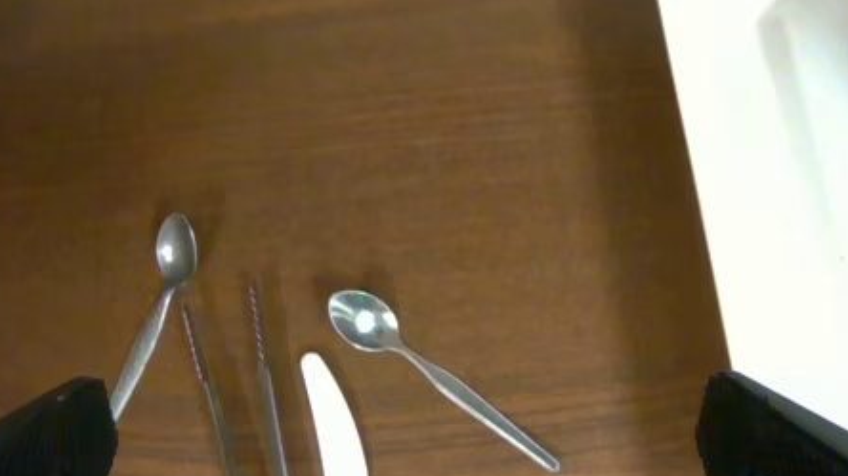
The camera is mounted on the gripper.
**Suppose the utensil located at column 360, row 312 slid a tiny bit right within the picture. Would its on-screen distance from the small spoon located at column 176, row 241 grow?
1: no
2: yes**
2

**Scanning the image column by column from right to left, which do you reach first, the utensil located at column 360, row 312 or the small spoon located at column 176, row 241?
1: the small spoon
2: the utensil**
2

